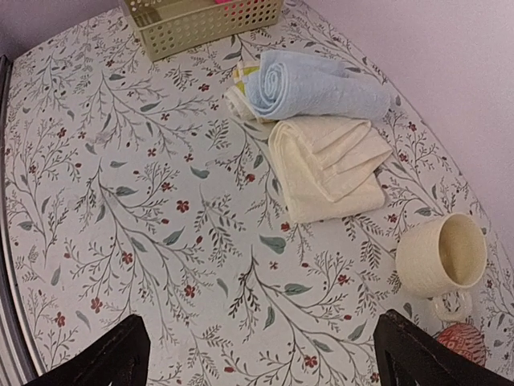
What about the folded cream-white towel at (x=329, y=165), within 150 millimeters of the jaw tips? No.
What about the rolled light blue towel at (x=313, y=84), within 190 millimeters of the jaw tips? No.
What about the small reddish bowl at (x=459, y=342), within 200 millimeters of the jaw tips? No.
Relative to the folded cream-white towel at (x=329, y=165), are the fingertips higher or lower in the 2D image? Lower.
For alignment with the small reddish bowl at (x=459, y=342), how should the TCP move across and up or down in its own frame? Right by 252 millimeters, down by 188 millimeters.
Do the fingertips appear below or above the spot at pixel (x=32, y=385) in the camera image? Above.
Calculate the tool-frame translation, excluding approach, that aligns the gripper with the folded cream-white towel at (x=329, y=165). Right by 91 millimeters, down by 29 millimeters.
